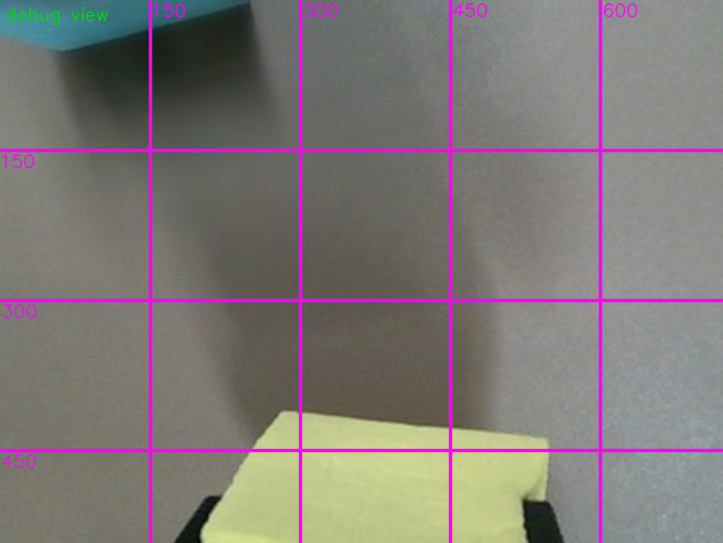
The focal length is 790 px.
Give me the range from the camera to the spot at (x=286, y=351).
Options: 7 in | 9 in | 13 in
9 in

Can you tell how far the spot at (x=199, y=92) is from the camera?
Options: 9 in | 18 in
9 in

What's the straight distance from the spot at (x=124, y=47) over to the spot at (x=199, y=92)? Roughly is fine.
1 in

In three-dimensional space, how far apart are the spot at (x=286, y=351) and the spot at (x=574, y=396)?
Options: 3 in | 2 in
3 in

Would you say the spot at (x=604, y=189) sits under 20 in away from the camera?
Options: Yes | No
Yes

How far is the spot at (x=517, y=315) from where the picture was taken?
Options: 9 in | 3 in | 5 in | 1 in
9 in

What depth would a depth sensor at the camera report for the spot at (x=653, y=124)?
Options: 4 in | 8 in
8 in

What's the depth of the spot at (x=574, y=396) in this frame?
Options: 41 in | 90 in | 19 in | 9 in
9 in

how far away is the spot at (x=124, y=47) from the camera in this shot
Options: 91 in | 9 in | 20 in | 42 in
9 in

